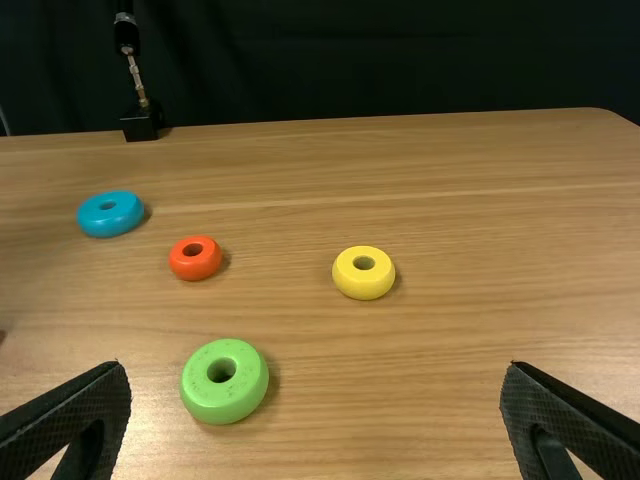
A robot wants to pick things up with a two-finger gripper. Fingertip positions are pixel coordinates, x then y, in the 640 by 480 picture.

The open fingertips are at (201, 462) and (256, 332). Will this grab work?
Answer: Yes

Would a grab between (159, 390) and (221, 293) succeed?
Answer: No

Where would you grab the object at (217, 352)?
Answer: [[167, 413], [283, 364]]

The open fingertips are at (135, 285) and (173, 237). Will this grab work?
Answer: No

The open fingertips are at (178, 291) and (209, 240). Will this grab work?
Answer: Yes

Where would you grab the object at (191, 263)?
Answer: [[159, 275], [234, 253]]

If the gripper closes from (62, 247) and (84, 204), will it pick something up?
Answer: No

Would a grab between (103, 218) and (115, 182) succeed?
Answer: No

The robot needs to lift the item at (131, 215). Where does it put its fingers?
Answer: [[70, 233], [153, 205]]

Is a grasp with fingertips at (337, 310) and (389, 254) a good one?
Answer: Yes

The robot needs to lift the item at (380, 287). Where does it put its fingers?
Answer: [[319, 276], [406, 282]]

